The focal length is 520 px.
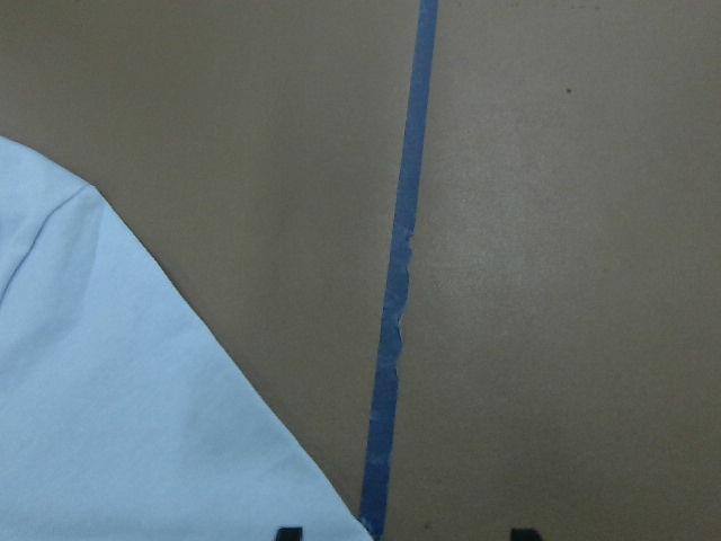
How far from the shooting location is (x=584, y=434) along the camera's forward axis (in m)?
0.20

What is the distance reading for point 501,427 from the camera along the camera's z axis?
20.5 cm

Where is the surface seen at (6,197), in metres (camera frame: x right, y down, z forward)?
(-0.182, -0.036, 0.266)

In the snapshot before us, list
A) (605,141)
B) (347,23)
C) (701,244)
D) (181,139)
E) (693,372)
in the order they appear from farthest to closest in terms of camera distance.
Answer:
(347,23) → (181,139) → (605,141) → (701,244) → (693,372)

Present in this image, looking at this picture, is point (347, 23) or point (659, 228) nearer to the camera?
point (659, 228)

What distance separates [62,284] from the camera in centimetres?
24.5

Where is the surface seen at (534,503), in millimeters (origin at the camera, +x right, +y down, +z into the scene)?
(64, 87, 194)

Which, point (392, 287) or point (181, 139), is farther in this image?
point (181, 139)

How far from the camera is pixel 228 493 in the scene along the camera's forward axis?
8.02 inches

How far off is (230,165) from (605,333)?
19.1 cm

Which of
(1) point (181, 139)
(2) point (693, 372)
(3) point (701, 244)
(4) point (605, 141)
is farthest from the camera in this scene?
(1) point (181, 139)

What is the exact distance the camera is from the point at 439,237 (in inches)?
9.40

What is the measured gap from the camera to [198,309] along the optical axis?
23.5 centimetres

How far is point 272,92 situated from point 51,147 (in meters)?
0.12

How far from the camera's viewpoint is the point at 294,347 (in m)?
0.22

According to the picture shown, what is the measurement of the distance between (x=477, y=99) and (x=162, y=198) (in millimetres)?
166

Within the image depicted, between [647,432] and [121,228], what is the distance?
248 mm

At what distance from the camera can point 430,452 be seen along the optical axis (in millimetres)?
204

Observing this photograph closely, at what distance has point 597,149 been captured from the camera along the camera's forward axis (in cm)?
25.0

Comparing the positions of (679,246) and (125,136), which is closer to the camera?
(679,246)

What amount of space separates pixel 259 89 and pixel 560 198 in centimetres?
16.5

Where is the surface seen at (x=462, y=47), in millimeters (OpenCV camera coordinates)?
(54, -119, 280)
